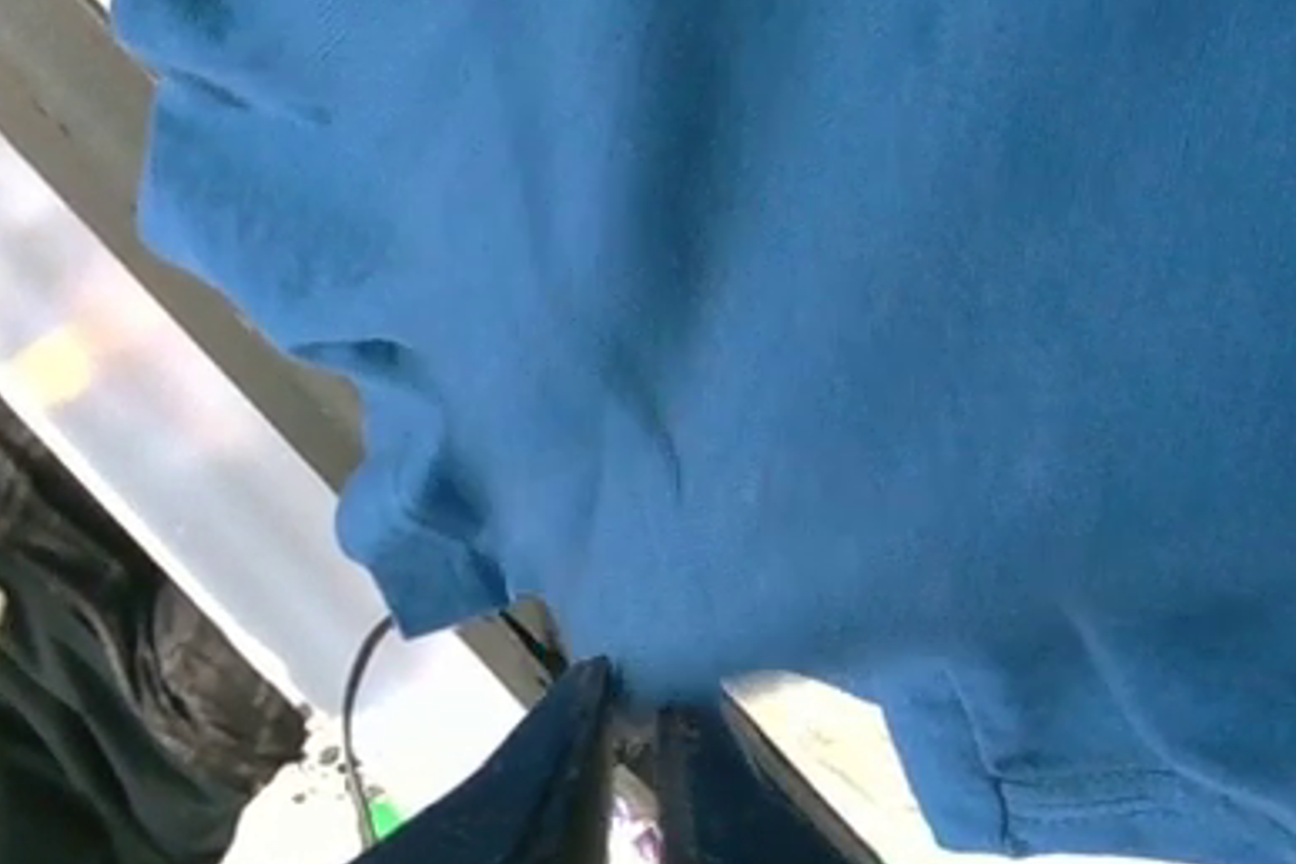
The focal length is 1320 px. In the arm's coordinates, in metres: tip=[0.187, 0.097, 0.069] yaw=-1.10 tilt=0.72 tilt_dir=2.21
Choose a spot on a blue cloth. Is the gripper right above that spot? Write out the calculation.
Blue cloth: pixel (1049, 242)
Spot straight below the gripper: (875, 449)
Gap right in the picture ~ 0.012 m
Gap up in the picture ~ 0.040 m
Picture right, in the arm's axes = (cos(yaw), sin(yaw)) = (cos(-1.10), sin(-1.10)) = (0.454, -0.891)
Picture up, in the arm's axes = (-sin(yaw), cos(yaw)) = (0.891, 0.454)
Move = gap right * picture right + gap up * picture up = 0.012 * (0.454, -0.891) + 0.040 * (0.891, 0.454) = (0.041, 0.007) m
Goal = tip + move = (0.187, 0.097) + (0.041, 0.007) = (0.228, 0.104) m
Length of the move = sqrt(0.041**2 + 0.007**2) = 0.042 m
Lined up (within 0.02 m)? 0.042 >= 0.02, so no
